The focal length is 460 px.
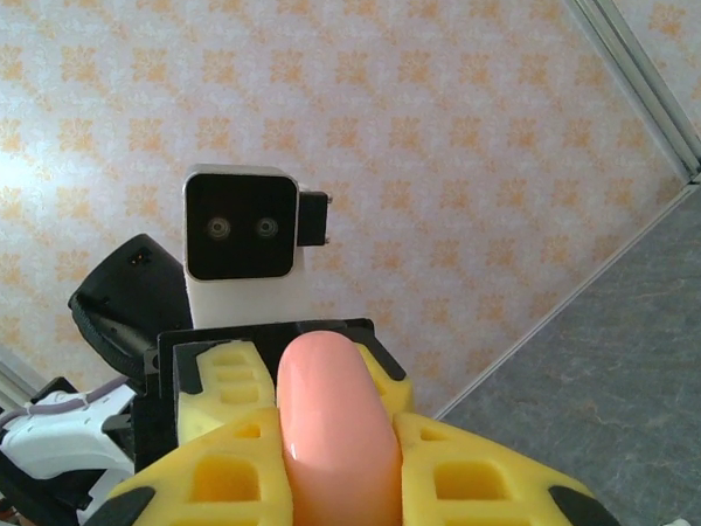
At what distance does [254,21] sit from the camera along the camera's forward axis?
25.19 inches

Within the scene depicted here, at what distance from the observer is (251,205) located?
0.560ft

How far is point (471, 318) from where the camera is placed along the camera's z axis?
0.759 metres

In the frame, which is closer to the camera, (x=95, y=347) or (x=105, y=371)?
(x=95, y=347)

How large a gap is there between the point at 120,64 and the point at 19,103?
0.149 m

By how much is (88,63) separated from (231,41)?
19.9cm

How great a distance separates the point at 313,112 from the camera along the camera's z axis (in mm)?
671

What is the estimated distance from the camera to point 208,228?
168 millimetres

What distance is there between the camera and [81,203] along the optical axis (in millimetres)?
656

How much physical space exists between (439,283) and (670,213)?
35.0cm

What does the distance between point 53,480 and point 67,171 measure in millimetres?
426

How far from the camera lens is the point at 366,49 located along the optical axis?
665mm

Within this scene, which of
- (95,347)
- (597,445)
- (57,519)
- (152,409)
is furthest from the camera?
(597,445)

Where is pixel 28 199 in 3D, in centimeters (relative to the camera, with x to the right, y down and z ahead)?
(-46.1, -9.1, 64.7)

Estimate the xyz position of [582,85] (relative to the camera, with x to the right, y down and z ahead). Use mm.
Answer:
(364, -278, 714)

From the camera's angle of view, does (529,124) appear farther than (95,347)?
Yes

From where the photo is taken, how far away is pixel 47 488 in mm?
412

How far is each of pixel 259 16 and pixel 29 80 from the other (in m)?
0.328

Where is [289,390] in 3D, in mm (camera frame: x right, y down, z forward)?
(-12, 24, 86)

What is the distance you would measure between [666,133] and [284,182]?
0.789 m

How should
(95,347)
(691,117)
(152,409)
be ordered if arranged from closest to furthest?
1. (152,409)
2. (95,347)
3. (691,117)

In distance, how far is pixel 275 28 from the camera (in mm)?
645
